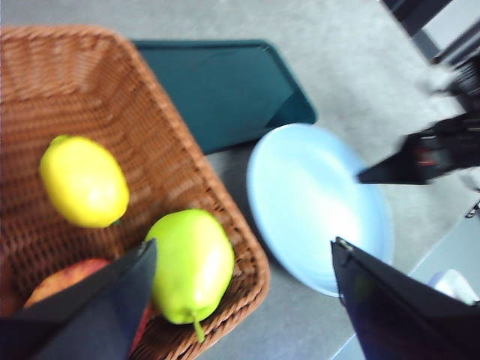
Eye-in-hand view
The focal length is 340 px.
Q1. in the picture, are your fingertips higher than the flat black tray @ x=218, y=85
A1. No.

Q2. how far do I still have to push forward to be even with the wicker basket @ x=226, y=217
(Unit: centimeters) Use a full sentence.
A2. Depth-wise, along the approach, the wicker basket @ x=226, y=217 lies in front of the fingers by 15.3 cm.

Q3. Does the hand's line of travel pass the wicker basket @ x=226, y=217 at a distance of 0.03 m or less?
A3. no

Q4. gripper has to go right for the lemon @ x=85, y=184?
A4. no

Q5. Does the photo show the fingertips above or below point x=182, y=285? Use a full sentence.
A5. The fingertips appear above point x=182, y=285 in the photo.

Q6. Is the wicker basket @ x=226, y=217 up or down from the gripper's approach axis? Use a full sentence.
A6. In the gripper frame, pointing straight at the wicker basket @ x=226, y=217 requires the gripper to move down.

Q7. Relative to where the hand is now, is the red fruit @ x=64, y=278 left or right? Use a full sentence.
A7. To line up with the red fruit @ x=64, y=278, the gripper must shift left.

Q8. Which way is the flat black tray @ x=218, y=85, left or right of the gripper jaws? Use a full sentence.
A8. With respect to the fingers, the flat black tray @ x=218, y=85 is located on the left.

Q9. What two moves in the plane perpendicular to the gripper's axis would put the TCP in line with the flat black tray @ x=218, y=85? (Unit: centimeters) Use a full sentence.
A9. The sideways and vertical offset from the gripper's axis to the flat black tray @ x=218, y=85 is 3.6 cm left and 3.1 cm up.

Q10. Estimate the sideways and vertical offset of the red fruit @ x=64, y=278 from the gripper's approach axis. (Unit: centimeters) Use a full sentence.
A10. The sideways and vertical offset from the gripper's axis to the red fruit @ x=64, y=278 is 11.1 cm left and 5.8 cm down.

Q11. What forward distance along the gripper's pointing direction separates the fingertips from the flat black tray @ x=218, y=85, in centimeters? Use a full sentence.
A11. Depth-wise, along the approach, the flat black tray @ x=218, y=85 lies in front of the fingers by 35.4 cm.

